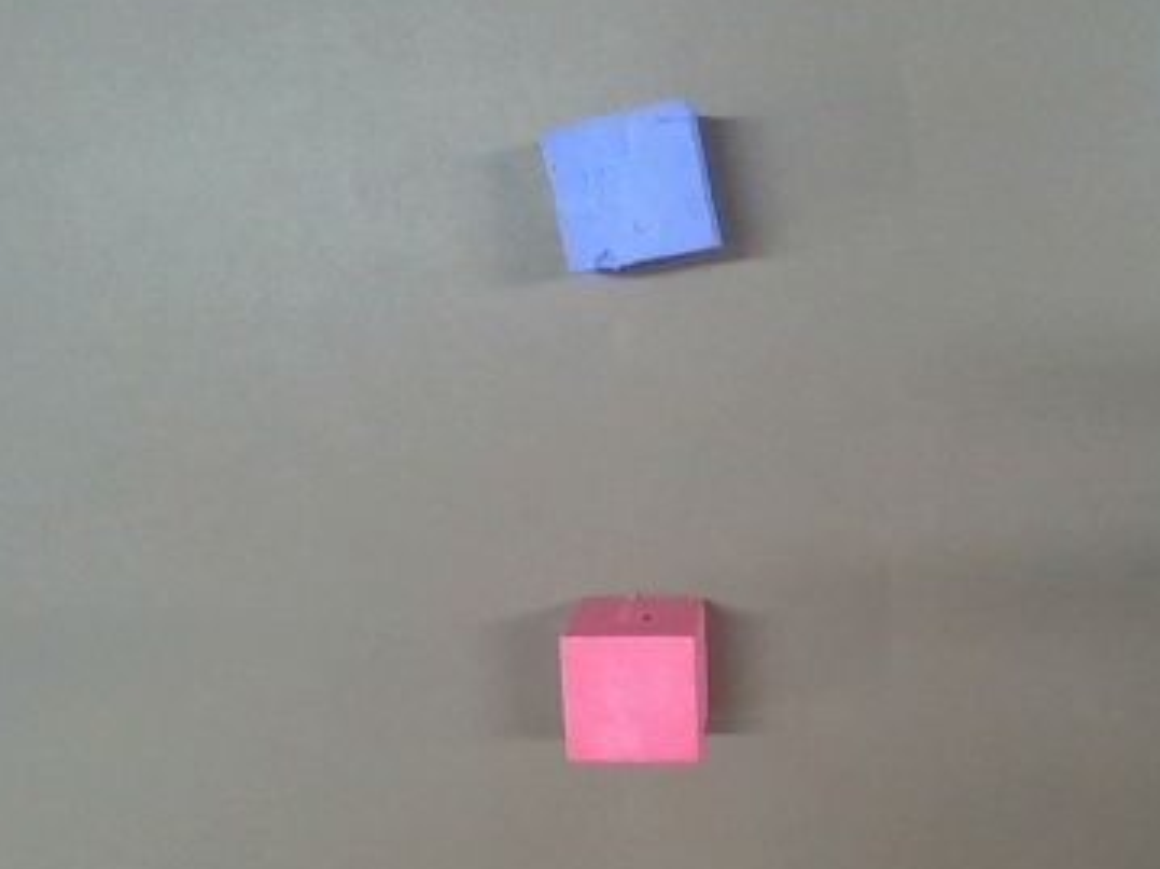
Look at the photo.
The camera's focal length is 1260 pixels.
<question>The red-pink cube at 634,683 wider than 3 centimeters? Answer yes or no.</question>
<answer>yes</answer>
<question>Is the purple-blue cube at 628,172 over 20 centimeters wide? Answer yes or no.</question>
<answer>no</answer>
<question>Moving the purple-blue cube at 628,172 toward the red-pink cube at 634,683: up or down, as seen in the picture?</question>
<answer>down</answer>
